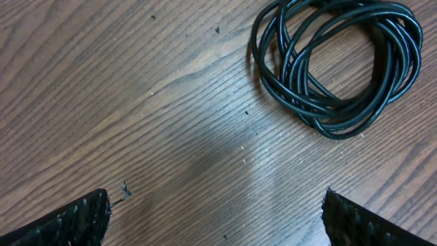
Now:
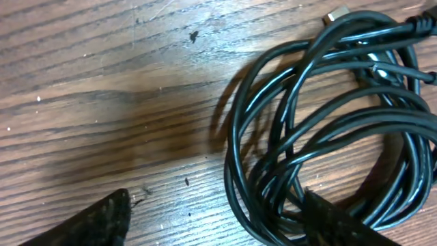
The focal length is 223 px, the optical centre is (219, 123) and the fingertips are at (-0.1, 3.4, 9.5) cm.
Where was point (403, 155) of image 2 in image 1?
[385, 38]
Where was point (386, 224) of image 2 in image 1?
[396, 94]
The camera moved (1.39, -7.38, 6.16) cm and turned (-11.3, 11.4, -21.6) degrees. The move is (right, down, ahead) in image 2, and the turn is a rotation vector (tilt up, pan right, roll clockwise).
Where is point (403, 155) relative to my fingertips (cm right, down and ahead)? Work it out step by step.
Same point in image 1: (385, 38)
Lens distortion: small
Without the rotation = (385, 38) rotated by (11.3, -11.4, 21.6) degrees = (358, 57)
Parallax in y = 57 - 155 = -98 px
Pixels from centre = 57 - 123 = -66 px
Depth = (focal length * move down - pixels from centre * move ahead) / parallax = (223 * (-7.38) - (-66) * 6.16) / (-98) = (-1645.74 - (-406.56)) / (-98) = -1239.18 / (-98) = 12.6 cm
Right of the camera = (x - centre x) * depth / focal length = (403 - 219) * 12.6 / 223 = 10.4 cm
Down from the camera = (y - centre y) * depth / focal length = (155 - 123) * 12.6 / 223 = 1.8 cm
From the fingertips = (right, down, depth) - fingertips = (10.4, 1.8, 12.6) - (-0.1, 3.4, 9.5) = (10.5, -1.6, 3.1) cm
Between the fingers? no
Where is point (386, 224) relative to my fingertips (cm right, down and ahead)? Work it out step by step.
Same point in image 1: (396, 94)
Lens distortion: small
Without the rotation = (396, 94) rotated by (11.3, -11.4, 21.6) degrees = (342, 109)
Parallax in y = 109 - 224 = -115 px
Pixels from centre = 109 - 123 = -14 px
Depth = (focal length * move down - pixels from centre * move ahead) / parallax = (223 * (-7.38) - (-14) * 6.16) / (-115) = (-1645.74 - (-86.24)) / (-115) = -1559.5 / (-115) = 13.6 cm
Right of the camera ~ 10.3 cm
Down from the camera ~ 6.3 cm
From the fingertips = (right, down, depth) - fingertips = (10.3, 6.3, 13.6) - (-0.1, 3.4, 9.5) = (10.4, 2.9, 4.1) cm
Between the fingers? no
